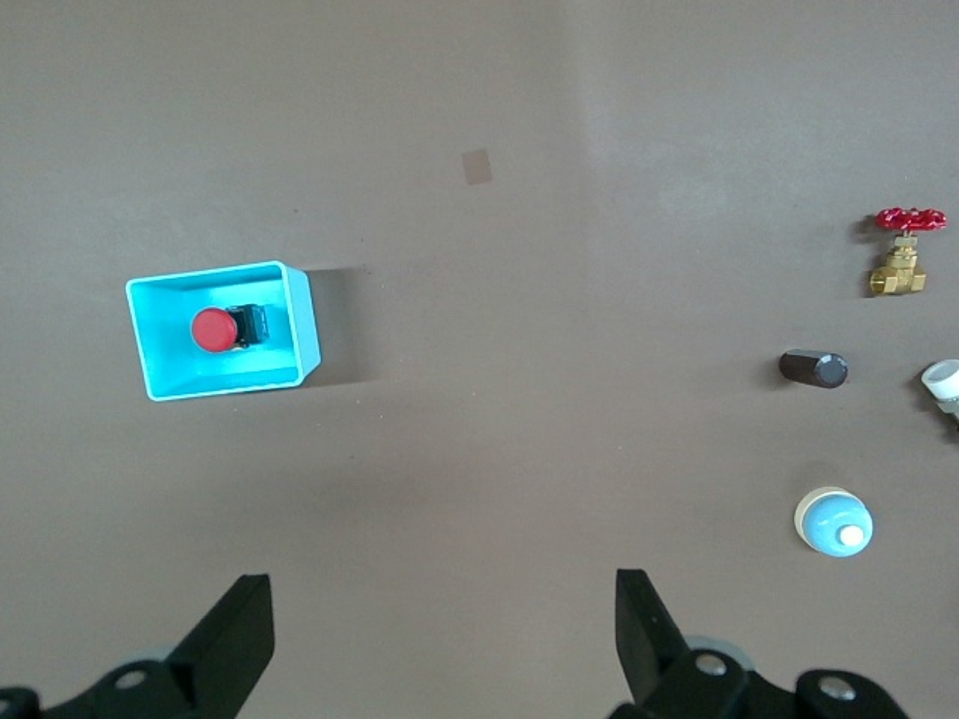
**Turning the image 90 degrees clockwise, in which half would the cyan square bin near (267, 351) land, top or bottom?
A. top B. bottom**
A

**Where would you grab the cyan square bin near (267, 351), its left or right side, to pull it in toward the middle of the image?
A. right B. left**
A

